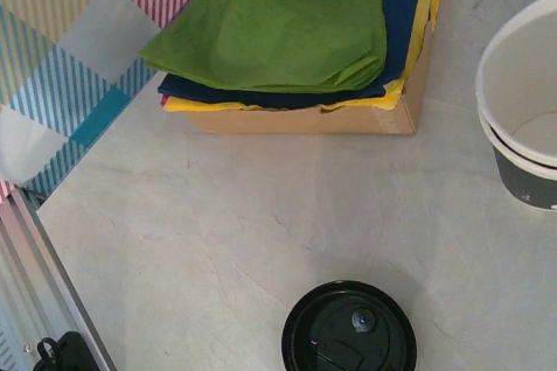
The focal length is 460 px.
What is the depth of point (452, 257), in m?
0.325
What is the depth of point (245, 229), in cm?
40.7
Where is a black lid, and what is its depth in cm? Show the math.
Location: (347, 342)
Endpoints: (283, 348), (416, 348)
Span in the image = 416 - 283 = 133 px
Physical span ≈ 9.0 cm
Distance from the camera = focal length × physical span / span in the image = 460 × 9.0 / 133 = 31.1 cm
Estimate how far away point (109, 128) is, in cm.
51.7
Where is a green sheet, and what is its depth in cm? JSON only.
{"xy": [296, 25], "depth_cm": 36.1}
